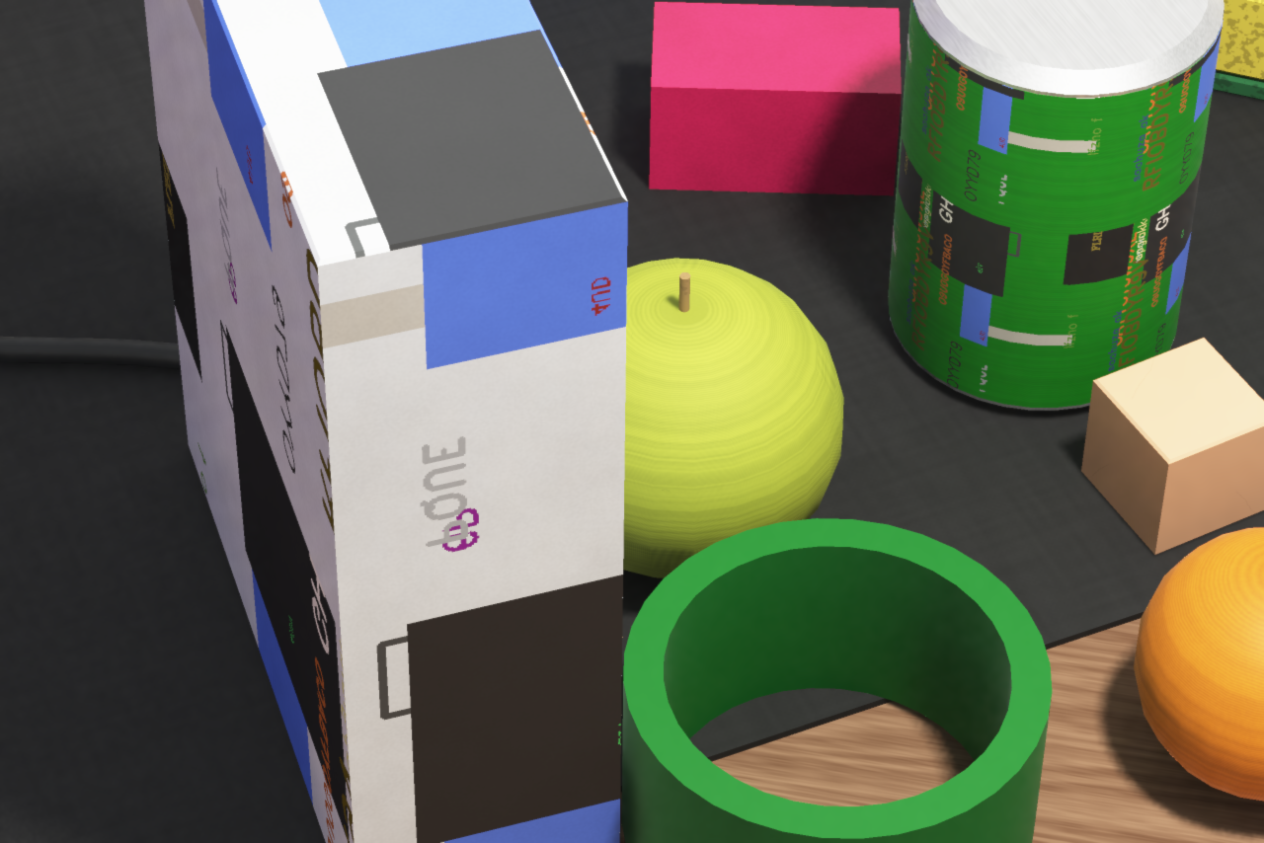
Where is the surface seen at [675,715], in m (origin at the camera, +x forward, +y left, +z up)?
(0.874, -0.010, -0.067)

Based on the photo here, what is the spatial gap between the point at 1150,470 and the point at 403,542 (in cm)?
23.1

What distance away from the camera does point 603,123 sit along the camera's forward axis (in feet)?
3.431

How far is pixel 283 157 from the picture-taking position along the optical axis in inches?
28.56

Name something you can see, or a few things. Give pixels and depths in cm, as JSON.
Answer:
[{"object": "block", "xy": [774, 99], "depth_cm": 100.4}]

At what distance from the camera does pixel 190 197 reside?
85.4cm

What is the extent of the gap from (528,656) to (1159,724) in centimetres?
15.5

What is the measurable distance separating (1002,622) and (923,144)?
0.445 ft

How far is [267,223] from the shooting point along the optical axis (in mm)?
753

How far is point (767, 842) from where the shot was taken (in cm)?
81.2

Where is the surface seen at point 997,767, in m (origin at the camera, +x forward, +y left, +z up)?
(0.821, -0.078, -0.074)

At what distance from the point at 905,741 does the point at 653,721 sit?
0.086m

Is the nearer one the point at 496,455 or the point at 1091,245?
the point at 496,455

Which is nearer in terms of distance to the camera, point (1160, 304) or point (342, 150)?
point (342, 150)

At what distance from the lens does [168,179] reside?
0.883m

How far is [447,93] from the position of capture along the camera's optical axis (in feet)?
2.426

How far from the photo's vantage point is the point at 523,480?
76.1 cm

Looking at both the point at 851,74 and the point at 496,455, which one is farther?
the point at 851,74
